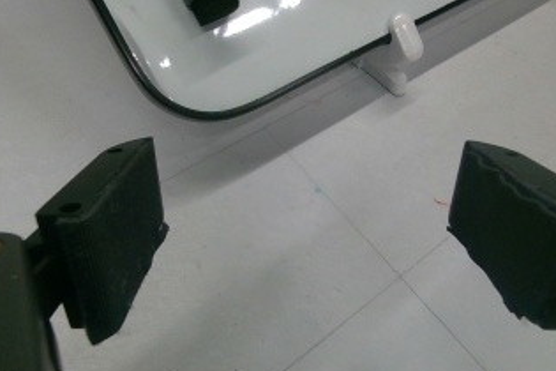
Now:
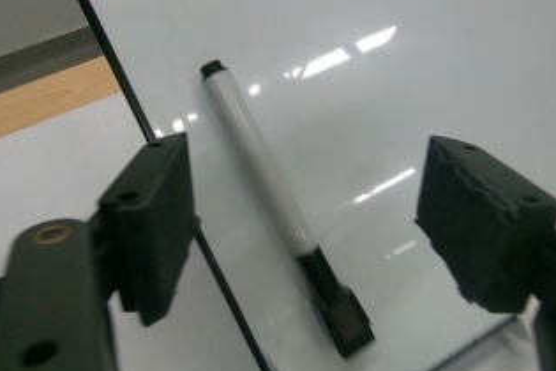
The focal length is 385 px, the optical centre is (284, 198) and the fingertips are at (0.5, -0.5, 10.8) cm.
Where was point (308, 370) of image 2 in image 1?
[170, 46]
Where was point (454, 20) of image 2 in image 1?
out of view
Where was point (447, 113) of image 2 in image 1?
out of view
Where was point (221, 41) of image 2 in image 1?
out of view
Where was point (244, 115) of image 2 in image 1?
out of view
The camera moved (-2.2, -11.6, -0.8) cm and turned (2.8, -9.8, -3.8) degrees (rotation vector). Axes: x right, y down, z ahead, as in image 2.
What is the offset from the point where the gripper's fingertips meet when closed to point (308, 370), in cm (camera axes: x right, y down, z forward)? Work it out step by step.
Match in image 1: (170, 46)
Lens distortion: small
Corrected for the turn = (170, 46) rotated by (-2.8, 9.8, 3.8) degrees = (249, 67)
Parallax in y = 67 - 370 = -303 px
Pixels from centre = 67 - 198 = -131 px
Depth = (focal length * move down - pixels from centre * move ahead) / parallax = (385 * (-11.6) - (-131) * (-0.8)) / (-303) = (-4466 - 104.8) / (-303) = -4570.8 / (-303) = 15.1 cm
Right of the camera = (x - centre x) * depth / focal length = (308 - 284) * 15.1 / 385 = 0.9 cm
Down from the camera = (y - centre y) * depth / focal length = (370 - 198) * 15.1 / 385 = 6.7 cm
Offset = (right, down, depth) - fingertips = (0.9, 6.7, 15.1) - (0.5, -0.5, 10.8) = (0.4, 7.2, 4.3) cm
Between the fingers? no
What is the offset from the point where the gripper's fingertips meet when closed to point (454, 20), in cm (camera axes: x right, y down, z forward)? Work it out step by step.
Match in image 1: out of view, so can't triangulate
Estimated depth: about 16.5 cm
Right of the camera = (x - centre x) * depth / focal length = (454 - 284) * 16.5 / 385 = 7.3 cm
Down from the camera = (y - centre y) * depth / focal length = (20 - 198) * 16.5 / 385 = -7.6 cm
Offset = (right, down, depth) - fingertips = (7.3, -7.6, 16.5) - (0.5, -0.5, 10.8) = (6.8, -7.1, 5.7) cm
Between the fingers? no
